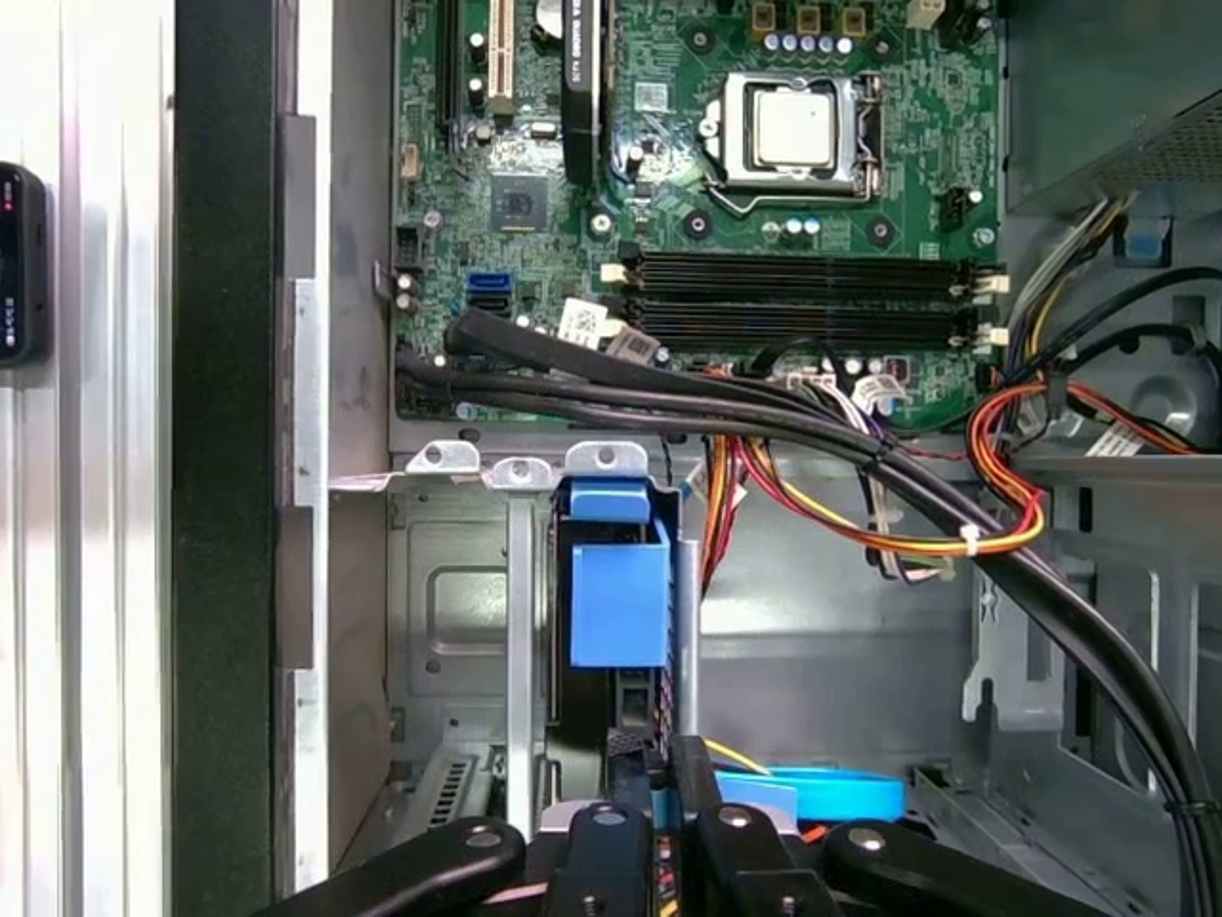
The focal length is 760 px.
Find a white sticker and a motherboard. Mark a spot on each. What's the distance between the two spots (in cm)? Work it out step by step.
White sticker: pixel (583, 316), depth: about 23.0 cm
Motherboard: pixel (715, 182), depth: about 30.1 cm
Difference in the image plane: about 8.4 cm
Depth difference = 30.1 - 23.0 = 7.1 cm
Distance = sqrt(difference in the image plane^2 + depth difference^2) = sqrt(8.4^2 + 7.1^2) = 11.0 cm
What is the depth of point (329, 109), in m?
0.148
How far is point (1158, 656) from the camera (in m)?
0.222
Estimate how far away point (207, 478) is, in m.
0.139
